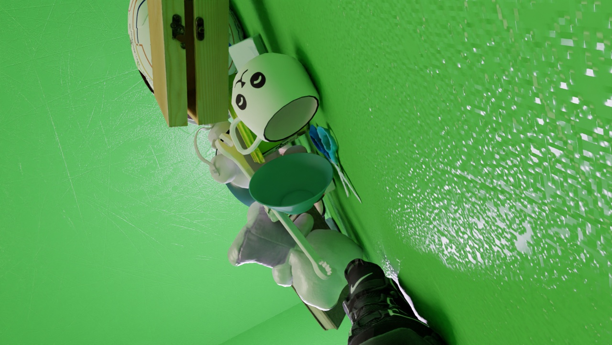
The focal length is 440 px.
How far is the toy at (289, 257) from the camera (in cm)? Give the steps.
Edge pixels: (242, 228), (347, 283)
True size ≈ 19.5 cm
Size in the image = sqrt((347 - 242)^2 + (283 - 228)^2) = 119 px
Distance from the camera = focal length * true size / size in the image = 440 * 19.5 / 119 = 72.1 cm
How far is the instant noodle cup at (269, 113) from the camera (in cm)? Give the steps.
Edge pixels: (248, 63), (248, 154)
True size ≈ 13.8 cm
Size in the image = 154 - 63 = 91 px
Distance from the camera = focal length * true size / size in the image = 440 * 13.8 / 91 = 66.7 cm
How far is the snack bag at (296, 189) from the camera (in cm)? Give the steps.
Edge pixels: (256, 171), (333, 171)
True size ≈ 12.3 cm
Size in the image = 333 - 256 = 77 px
Distance from the camera = focal length * true size / size in the image = 440 * 12.3 / 77 = 70.3 cm
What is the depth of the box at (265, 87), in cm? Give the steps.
Edge pixels: (252, 37), (251, 149)
True size ≈ 20.0 cm
Size in the image = sqrt((252 - 251)^2 + (149 - 37)^2) = 112 px
Distance from the camera = focal length * true size / size in the image = 440 * 20.0 / 112 = 78.6 cm
